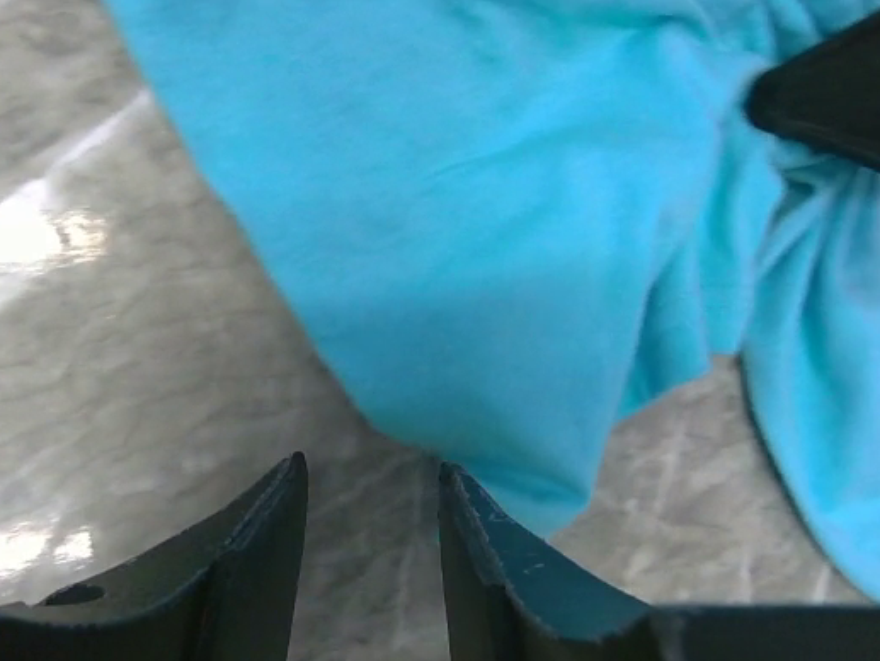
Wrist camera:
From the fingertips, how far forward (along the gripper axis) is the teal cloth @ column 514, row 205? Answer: 5.5 cm
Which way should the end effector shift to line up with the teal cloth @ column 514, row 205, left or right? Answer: right
